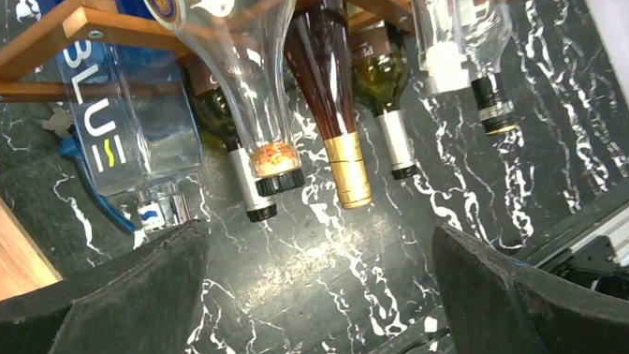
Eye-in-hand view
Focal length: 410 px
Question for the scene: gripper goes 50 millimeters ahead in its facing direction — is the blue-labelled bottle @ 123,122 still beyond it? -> Yes.
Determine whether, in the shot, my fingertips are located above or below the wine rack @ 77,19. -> Below.
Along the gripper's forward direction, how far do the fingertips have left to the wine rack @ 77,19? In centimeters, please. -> ~11.2 centimeters.
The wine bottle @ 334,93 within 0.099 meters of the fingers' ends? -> No.
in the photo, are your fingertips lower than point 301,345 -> No.
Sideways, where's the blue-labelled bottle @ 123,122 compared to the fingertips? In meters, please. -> Left by 0.128 meters.
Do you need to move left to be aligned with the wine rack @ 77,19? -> Yes.
